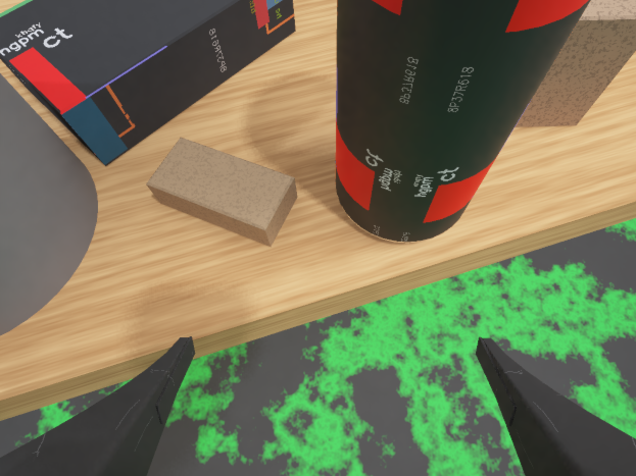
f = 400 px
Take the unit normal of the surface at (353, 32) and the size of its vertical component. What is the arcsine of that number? Approx. 0 deg
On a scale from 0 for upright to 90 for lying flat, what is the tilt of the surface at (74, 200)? Approx. 1 deg
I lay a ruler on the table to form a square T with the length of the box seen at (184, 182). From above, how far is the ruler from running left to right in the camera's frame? Approx. 62 deg
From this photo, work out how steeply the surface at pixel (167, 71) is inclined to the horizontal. Approx. 90 deg
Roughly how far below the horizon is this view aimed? Approx. 64 deg
